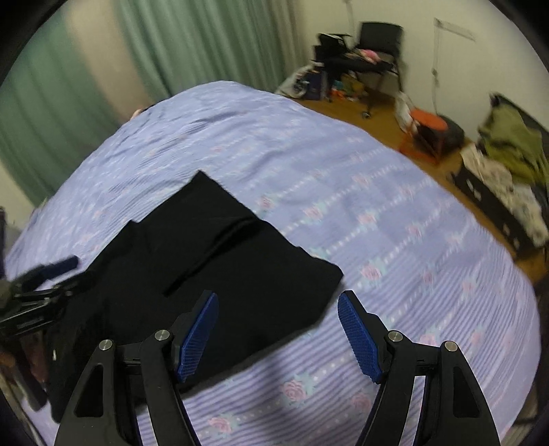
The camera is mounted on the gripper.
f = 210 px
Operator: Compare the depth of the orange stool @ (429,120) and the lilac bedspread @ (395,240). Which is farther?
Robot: The orange stool
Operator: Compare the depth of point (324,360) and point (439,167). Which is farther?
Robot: Point (439,167)
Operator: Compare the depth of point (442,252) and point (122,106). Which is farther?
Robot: Point (122,106)
